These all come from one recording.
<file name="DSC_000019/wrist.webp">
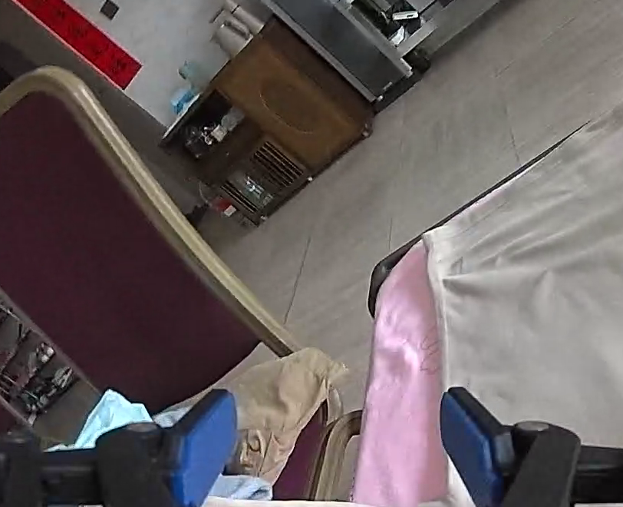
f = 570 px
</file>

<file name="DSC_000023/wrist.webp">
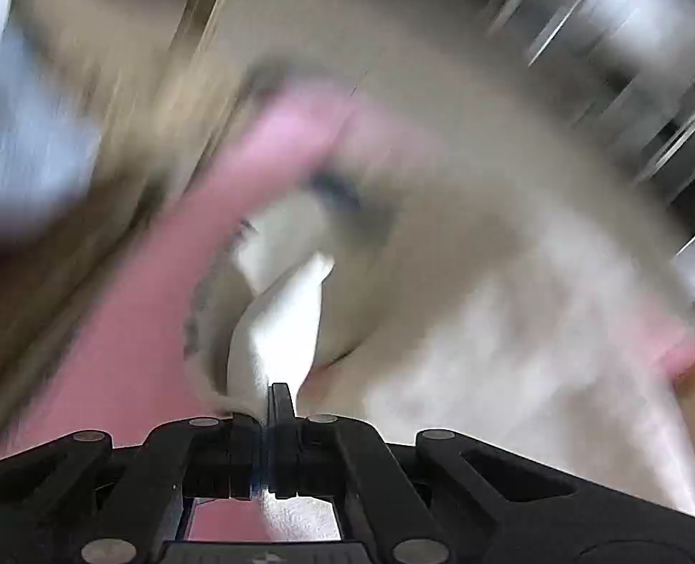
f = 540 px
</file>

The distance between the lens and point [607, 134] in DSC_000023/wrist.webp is 2.15 meters.
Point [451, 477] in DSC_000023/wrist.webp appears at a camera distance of 0.08 meters.
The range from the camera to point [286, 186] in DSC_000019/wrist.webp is 2.66 meters.
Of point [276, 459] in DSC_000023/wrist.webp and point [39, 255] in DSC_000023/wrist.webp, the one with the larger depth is point [39, 255] in DSC_000023/wrist.webp.
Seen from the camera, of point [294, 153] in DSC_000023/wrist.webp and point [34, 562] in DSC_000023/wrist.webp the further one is point [294, 153] in DSC_000023/wrist.webp.
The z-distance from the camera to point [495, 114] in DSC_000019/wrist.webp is 1.63 meters.
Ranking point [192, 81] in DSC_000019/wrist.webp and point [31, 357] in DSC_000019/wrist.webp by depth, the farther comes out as point [31, 357] in DSC_000019/wrist.webp.
